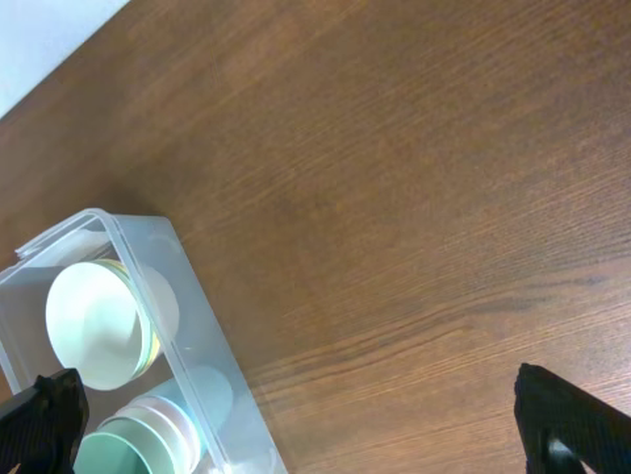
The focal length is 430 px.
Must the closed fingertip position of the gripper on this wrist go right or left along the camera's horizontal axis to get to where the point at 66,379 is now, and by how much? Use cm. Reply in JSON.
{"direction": "left", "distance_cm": 4.6}

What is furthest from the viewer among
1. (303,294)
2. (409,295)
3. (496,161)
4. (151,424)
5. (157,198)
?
(157,198)

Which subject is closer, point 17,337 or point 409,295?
point 409,295

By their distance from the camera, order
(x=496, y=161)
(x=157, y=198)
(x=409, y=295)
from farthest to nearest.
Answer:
(x=157, y=198) > (x=409, y=295) > (x=496, y=161)

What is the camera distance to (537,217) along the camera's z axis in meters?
0.330

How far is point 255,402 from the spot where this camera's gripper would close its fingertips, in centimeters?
35.0

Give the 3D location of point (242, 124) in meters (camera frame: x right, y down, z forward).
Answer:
(-0.069, -0.105, 0.395)

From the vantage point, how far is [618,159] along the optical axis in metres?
0.311

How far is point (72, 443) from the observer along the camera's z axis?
8.8 centimetres

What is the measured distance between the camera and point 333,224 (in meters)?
0.378

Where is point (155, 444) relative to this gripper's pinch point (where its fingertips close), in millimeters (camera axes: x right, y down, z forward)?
(-110, 115, 206)

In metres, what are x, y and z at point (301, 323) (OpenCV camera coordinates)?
(-0.013, 0.079, 0.395)

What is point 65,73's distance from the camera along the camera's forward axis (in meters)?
0.454

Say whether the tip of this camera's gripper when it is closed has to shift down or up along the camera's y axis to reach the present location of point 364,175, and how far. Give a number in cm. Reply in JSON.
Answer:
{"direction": "up", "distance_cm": 8.6}

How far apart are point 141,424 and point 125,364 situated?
0.114 m

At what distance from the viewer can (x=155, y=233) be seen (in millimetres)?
391

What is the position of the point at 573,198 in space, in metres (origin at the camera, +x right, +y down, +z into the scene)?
(0.189, -0.028, 0.321)

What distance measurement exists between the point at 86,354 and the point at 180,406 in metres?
0.138

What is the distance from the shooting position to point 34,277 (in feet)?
1.367

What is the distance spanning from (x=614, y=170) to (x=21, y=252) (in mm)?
477

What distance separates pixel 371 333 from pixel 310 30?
26.8cm

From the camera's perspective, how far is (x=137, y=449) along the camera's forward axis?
289 mm

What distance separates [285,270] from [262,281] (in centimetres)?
2.7

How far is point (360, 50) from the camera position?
356mm

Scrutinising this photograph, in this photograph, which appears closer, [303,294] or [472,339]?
[472,339]

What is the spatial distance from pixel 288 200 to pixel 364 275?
9.6 centimetres

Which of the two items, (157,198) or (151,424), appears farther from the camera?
(157,198)
